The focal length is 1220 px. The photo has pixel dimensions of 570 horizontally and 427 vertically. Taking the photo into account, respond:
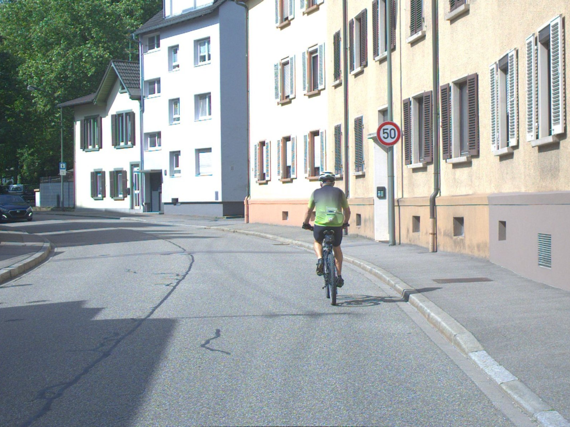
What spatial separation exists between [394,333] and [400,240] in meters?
18.1

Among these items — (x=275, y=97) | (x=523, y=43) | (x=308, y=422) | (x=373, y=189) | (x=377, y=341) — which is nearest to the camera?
(x=308, y=422)

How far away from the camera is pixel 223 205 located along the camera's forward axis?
62108 mm

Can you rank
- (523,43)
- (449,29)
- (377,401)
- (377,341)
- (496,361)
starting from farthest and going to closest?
1. (449,29)
2. (523,43)
3. (377,341)
4. (496,361)
5. (377,401)

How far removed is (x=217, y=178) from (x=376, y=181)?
29.6m

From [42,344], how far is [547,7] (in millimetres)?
9076

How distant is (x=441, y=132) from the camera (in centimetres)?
2605

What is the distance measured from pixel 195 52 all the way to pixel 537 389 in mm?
56188

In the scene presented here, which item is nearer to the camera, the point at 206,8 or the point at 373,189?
the point at 373,189

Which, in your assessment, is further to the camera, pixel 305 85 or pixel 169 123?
pixel 169 123

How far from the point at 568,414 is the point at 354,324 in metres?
6.14

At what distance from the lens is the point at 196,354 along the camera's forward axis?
11451mm

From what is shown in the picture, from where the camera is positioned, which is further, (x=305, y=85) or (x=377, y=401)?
(x=305, y=85)

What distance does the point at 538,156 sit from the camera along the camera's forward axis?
18.3m

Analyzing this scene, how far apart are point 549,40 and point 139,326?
24.6 ft

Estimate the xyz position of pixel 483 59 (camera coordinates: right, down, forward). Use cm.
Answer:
(374, -288, 2295)

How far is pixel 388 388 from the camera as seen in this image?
9.81 metres

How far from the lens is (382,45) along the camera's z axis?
1279 inches

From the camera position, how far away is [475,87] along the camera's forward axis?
23.9 meters

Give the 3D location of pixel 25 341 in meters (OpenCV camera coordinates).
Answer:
(-2.78, 1.37, 13.11)

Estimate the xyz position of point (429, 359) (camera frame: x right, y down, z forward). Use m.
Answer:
(1.35, 1.35, 11.38)

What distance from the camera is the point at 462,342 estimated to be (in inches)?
474

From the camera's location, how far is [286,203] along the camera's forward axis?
1802 inches
